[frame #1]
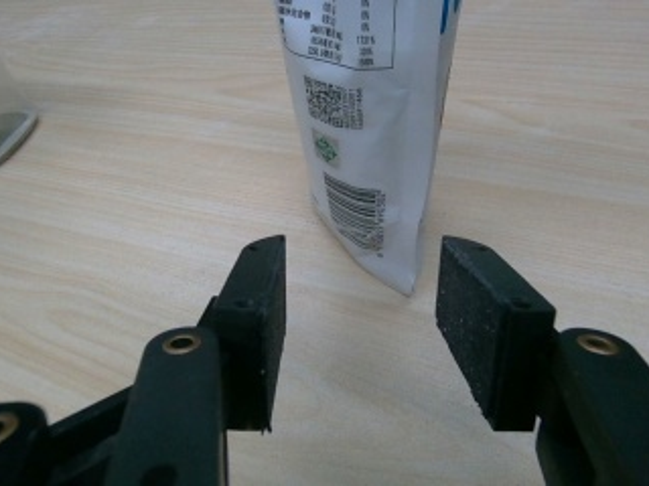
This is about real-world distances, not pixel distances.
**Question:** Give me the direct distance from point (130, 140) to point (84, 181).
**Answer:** My estimate is 3.9 centimeters.

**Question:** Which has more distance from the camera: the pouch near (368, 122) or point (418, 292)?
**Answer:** Point (418, 292) is further away.

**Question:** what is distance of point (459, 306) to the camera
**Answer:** It's roughly 9.1 centimeters from the lens.

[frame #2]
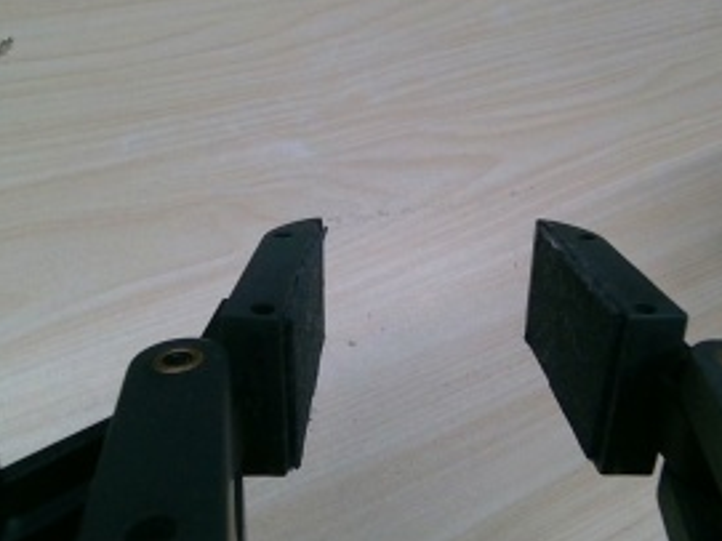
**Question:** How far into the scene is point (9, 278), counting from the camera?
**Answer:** About 21.0 centimeters.

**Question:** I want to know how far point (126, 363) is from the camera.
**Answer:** 19.6 centimeters or so.

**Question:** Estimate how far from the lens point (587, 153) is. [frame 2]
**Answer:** About 27.7 centimeters from the camera.

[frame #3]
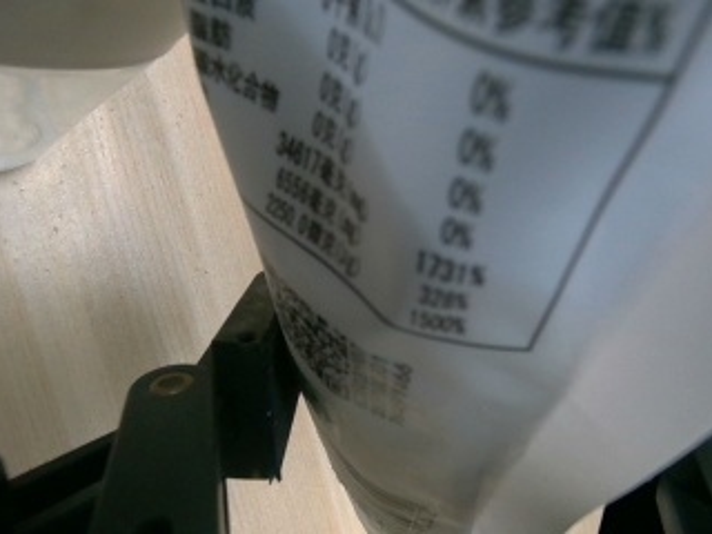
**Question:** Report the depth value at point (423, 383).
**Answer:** Somewhere near 6.0 centimeters.

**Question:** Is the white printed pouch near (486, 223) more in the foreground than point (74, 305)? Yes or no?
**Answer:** yes

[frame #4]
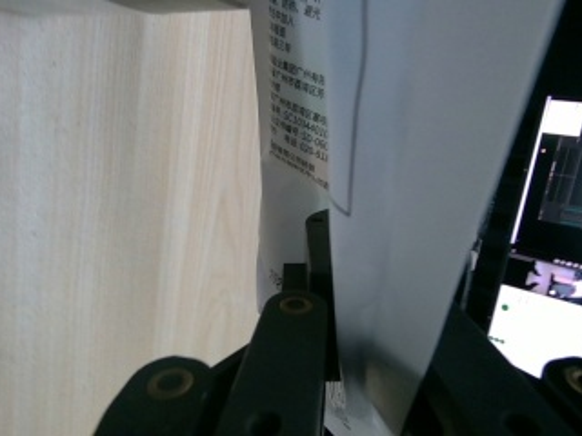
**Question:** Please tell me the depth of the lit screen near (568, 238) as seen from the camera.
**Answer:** 135.2 centimeters, roughly.

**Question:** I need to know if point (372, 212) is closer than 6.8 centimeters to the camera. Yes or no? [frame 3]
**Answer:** yes

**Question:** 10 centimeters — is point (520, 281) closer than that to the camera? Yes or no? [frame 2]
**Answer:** no

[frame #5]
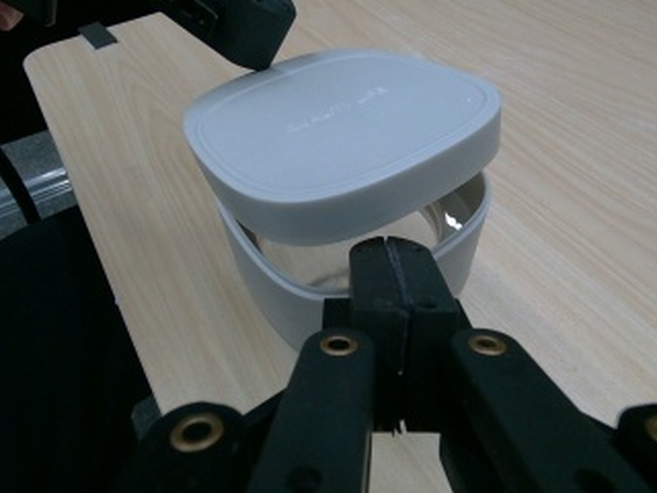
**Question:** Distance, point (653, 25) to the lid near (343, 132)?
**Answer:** Just about 40.5 centimeters.

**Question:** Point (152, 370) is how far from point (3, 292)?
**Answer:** Roughly 15.7 centimeters.

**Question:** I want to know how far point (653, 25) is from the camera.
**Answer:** It's about 37.3 centimeters away.

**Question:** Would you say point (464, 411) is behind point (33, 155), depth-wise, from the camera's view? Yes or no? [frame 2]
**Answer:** no

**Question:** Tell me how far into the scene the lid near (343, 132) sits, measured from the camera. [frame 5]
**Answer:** It's roughly 12.6 centimeters from the lens.

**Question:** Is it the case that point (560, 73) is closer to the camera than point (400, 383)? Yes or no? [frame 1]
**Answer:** no

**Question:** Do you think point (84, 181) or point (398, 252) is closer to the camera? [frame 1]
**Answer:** Going with point (398, 252).

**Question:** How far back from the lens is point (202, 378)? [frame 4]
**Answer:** That's 5.9 centimeters.

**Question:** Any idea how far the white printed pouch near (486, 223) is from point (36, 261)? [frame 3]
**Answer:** I'd say 12.9 centimeters.

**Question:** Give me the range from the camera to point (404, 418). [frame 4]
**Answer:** It's 6.9 centimeters away.

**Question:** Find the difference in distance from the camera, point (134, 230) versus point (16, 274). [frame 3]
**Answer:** Roughly 2.6 centimeters farther from the camera.

